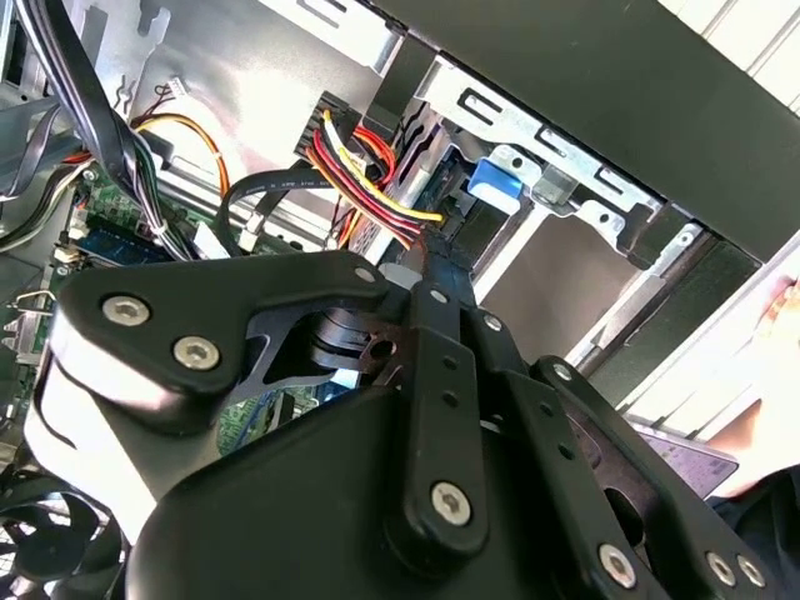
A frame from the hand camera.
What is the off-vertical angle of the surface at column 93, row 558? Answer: 1°.
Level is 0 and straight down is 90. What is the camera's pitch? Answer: 59°.
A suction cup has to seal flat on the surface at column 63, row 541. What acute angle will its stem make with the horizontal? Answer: 2°.
